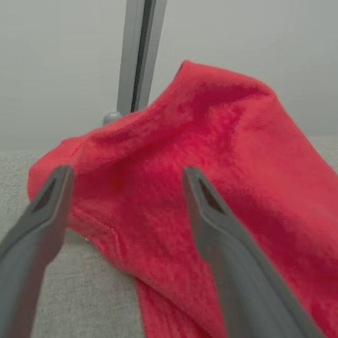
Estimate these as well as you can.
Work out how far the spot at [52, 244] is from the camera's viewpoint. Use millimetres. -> It's about 78 mm away.
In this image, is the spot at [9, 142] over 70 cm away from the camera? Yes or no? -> no
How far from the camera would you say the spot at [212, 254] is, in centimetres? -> 8.2 cm, roughly.
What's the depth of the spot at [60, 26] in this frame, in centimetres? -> Roughly 43.0 cm from the viewpoint.
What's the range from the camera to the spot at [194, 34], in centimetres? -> Close to 50.7 cm.
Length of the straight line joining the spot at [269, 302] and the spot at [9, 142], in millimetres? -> Looks like 580 mm.
